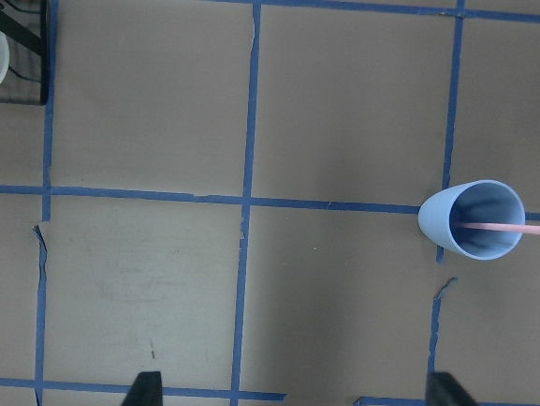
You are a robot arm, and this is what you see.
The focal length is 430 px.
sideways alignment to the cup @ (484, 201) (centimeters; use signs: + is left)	-23.6
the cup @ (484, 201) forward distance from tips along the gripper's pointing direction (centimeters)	31.9
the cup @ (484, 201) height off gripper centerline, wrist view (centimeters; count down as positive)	-5.2
